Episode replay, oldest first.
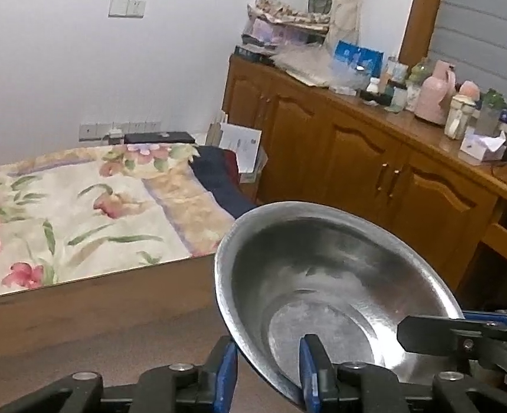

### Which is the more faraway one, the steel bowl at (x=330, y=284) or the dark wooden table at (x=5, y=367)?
The dark wooden table is further.

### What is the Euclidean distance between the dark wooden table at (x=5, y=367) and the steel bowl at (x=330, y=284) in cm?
It comes to 26.0 centimeters.

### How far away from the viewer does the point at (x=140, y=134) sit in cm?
It's 212.4 centimeters away.

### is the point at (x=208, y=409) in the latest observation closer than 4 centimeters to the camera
No

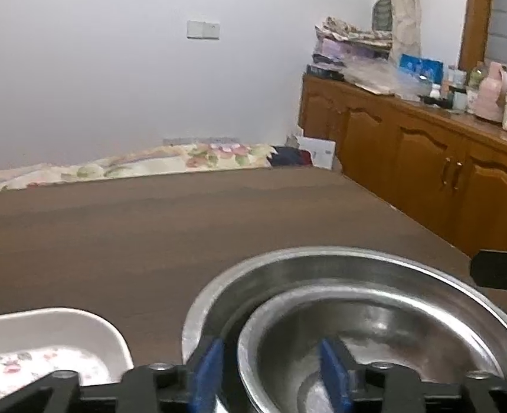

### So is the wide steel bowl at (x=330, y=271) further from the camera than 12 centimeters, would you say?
Yes

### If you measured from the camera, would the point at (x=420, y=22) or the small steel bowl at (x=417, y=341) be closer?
the small steel bowl at (x=417, y=341)

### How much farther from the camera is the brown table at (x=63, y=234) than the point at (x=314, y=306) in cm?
It's 15.3 centimeters deeper.

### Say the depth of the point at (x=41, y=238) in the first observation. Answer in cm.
Roughly 90.4 centimeters from the viewpoint.

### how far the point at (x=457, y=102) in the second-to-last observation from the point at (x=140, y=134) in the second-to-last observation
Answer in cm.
Straight line: 146.7 centimeters.

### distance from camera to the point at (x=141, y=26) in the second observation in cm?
It's 195.0 centimeters away.

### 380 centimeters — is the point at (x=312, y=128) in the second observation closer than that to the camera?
Yes

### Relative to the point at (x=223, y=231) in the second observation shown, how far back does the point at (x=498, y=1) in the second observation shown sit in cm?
Depth difference is 121.5 centimeters.

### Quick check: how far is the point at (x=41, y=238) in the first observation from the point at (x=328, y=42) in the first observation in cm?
Around 159.5 centimeters.

